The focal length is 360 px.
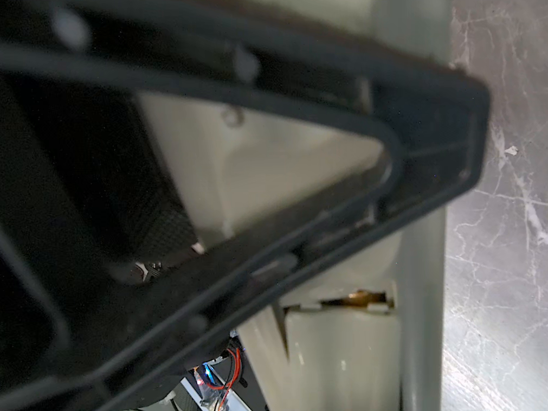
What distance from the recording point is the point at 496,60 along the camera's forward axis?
0.235 m

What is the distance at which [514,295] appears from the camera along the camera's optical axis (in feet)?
0.712

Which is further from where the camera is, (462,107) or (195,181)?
(195,181)

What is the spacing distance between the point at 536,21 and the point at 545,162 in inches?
3.55

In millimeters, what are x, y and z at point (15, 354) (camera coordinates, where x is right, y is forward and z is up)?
(-31, 54, -18)

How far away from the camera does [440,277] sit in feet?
0.228

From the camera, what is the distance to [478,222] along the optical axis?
23.4 centimetres

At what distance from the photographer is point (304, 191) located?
58 millimetres

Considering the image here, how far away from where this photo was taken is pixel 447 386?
23.9 cm

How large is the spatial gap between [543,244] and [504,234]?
2.5 cm

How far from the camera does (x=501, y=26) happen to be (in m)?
0.234

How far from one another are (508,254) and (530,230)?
2.1 cm

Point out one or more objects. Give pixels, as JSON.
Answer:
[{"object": "gold glint", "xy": [356, 301]}]

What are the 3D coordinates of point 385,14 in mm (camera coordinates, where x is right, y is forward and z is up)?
(14, 46, 23)

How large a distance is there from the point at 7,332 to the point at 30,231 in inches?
0.49

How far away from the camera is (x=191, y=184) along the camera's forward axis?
2.58 inches
